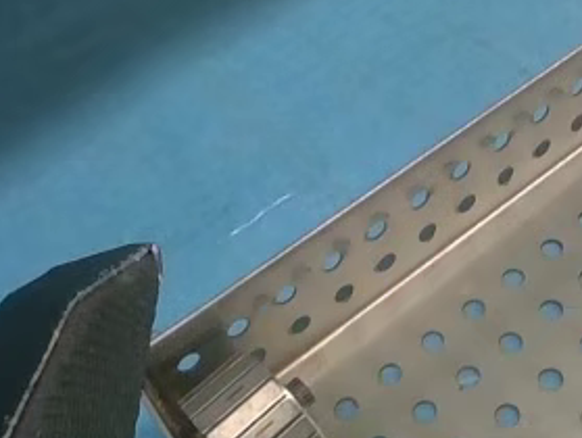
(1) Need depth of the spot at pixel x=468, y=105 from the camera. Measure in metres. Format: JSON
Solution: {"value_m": 0.281}
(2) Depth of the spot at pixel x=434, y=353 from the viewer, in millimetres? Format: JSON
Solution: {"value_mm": 225}
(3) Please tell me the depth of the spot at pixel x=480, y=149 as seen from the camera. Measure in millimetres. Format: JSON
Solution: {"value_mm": 234}
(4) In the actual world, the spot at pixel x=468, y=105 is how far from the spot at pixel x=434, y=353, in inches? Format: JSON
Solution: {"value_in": 3.8}
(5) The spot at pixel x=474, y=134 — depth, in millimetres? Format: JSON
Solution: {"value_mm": 227}
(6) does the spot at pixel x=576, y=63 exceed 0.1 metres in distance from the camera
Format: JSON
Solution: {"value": true}
